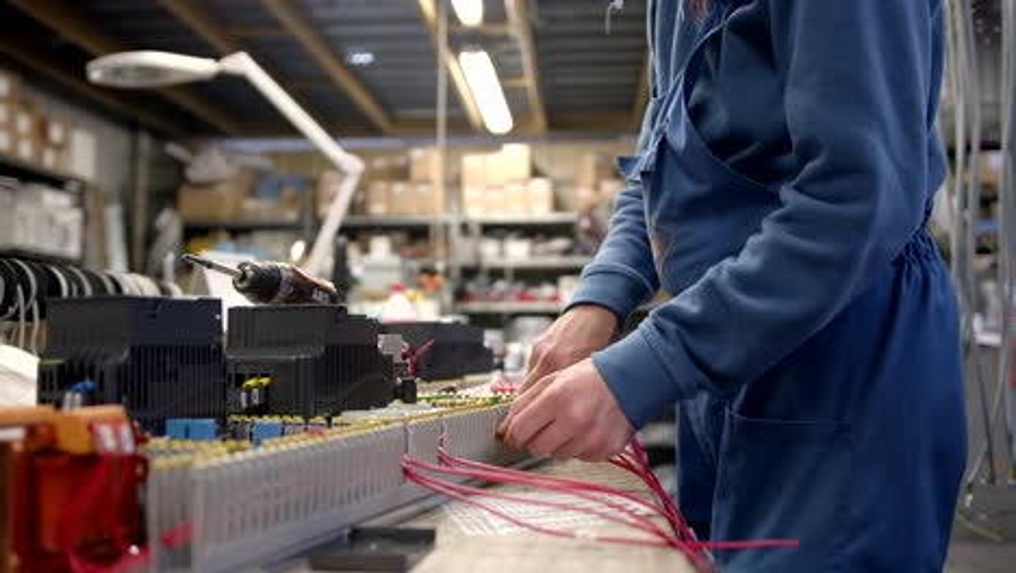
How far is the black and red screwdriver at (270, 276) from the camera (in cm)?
133.5
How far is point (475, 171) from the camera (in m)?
6.254
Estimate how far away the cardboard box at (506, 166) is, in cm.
625.4
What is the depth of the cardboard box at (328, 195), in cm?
638.7
